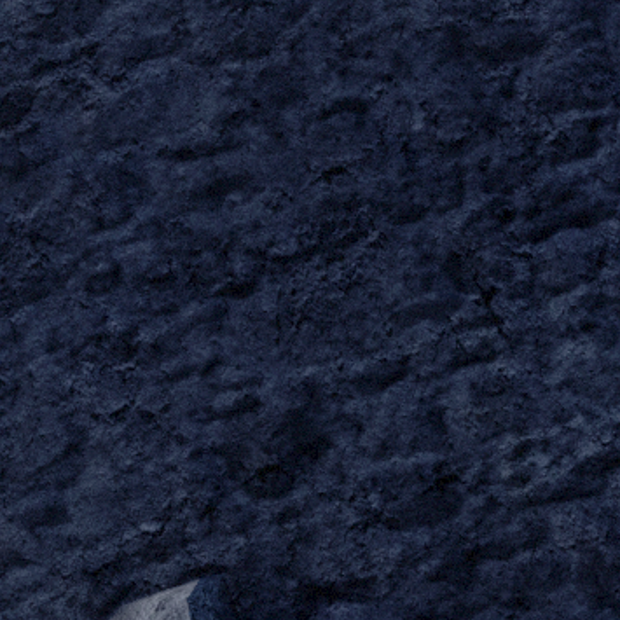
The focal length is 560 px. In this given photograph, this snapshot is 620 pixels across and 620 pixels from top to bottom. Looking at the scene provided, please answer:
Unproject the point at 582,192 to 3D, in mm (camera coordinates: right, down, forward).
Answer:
(979, -420, 1903)

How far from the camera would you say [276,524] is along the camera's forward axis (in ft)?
6.40

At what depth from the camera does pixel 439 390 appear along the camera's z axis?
191 centimetres

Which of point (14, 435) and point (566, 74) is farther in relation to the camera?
point (14, 435)

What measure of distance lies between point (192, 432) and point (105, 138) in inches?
43.3

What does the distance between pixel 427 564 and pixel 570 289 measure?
42.4 inches

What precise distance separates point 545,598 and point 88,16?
8.64 ft

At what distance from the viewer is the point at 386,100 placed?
1995mm

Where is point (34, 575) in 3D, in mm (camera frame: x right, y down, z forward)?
(-925, 900, 2025)

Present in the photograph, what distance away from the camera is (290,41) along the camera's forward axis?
2044 mm

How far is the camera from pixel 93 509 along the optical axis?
2015 millimetres

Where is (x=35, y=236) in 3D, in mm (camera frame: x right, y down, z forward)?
(-965, -265, 2095)

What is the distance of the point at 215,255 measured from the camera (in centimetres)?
202

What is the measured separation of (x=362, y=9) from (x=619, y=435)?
178cm

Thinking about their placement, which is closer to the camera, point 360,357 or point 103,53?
point 360,357

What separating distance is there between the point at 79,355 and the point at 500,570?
1636mm

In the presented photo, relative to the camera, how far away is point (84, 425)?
2035mm

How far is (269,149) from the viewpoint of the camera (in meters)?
2.03

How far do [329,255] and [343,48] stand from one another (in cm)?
77

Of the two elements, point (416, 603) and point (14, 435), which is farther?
point (14, 435)

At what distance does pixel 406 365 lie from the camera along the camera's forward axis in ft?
6.34
